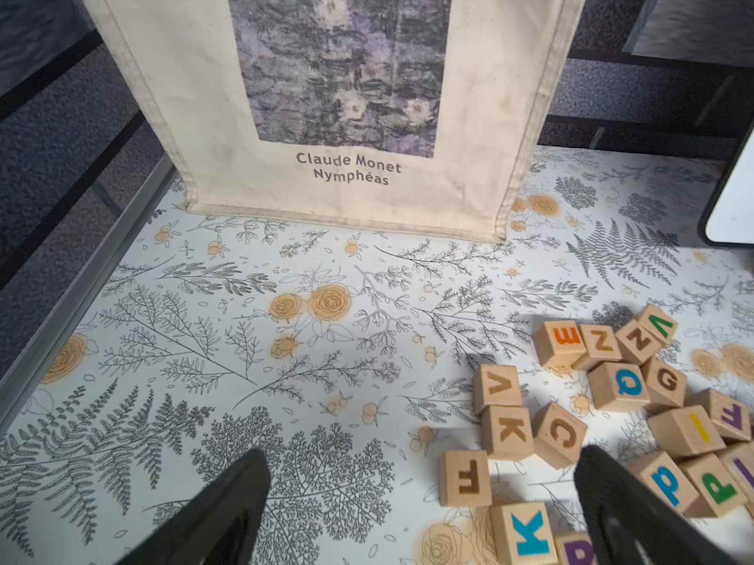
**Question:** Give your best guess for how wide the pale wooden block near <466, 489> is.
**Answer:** 3.3 centimeters

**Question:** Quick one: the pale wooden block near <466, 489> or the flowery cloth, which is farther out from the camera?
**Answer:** The flowery cloth

